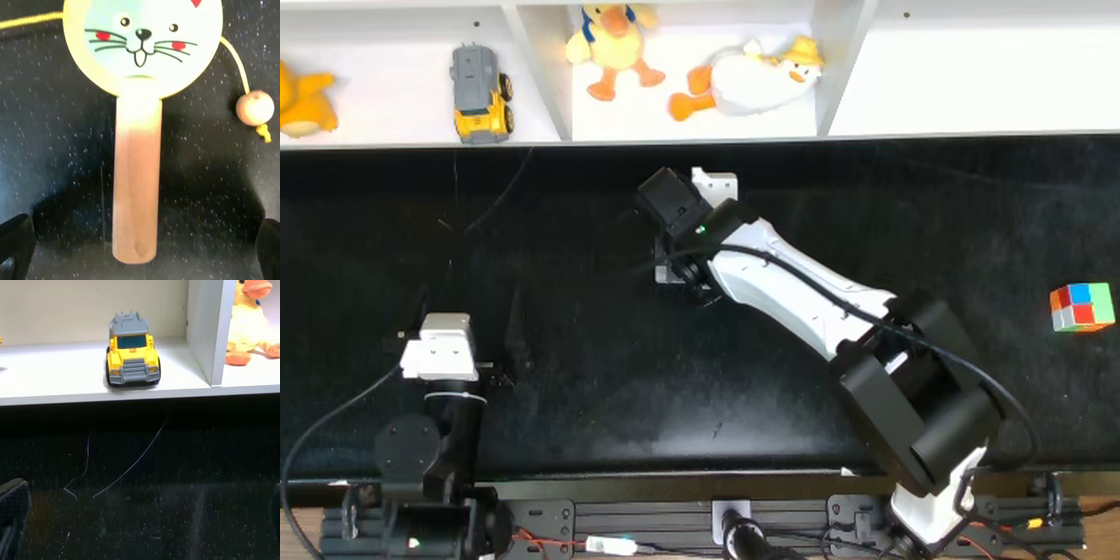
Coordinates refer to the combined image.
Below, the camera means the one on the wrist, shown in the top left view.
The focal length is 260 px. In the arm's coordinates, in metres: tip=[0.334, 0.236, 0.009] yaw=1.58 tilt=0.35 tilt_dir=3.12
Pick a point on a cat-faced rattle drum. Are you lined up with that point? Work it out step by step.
Cat-faced rattle drum: at (133, 124)
Where the gripper would land: (146, 220)
Error right in the picture ≈ -0.005 m
Error up in the picture ≈ 0.039 m
Picture right, in the arm's axes = (cos(yaw), sin(yaw)) = (cos(1.58), sin(1.58)) = (-0.009, 1.000)
Picture up, in the arm's axes = (-sin(yaw), cos(yaw)) = (-1.000, -0.009)
Move = error right × picture right + error up × picture up = -0.005 × (-0.009, 1.000) + 0.039 × (-1.000, -0.009) = (-0.039, -0.005) m
Target = tip + move = (0.334, 0.236) + (-0.039, -0.005) = (0.295, 0.231) m
Length of the move = √((-0.039)² + (-0.005)²) = 0.039 m
Lined up (within 0.02 m)? 0.039 ≥ 0.02, so no
